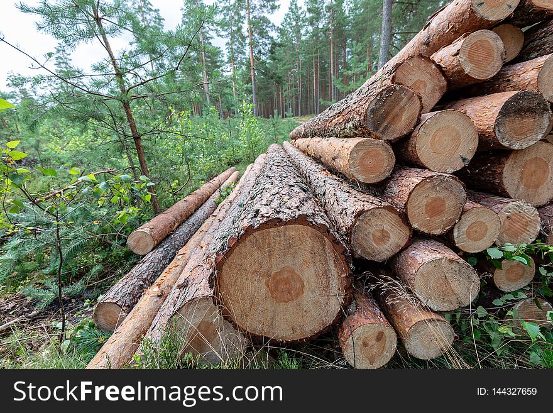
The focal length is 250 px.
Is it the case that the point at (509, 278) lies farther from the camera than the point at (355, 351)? Yes.
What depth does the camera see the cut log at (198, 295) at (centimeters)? 117.6cm.
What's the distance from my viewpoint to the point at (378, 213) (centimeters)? 120.5cm.
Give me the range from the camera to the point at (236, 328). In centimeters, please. 116.4cm.
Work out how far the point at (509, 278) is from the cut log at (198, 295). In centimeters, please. 159.3cm.
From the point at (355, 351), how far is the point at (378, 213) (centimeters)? 62.6cm.
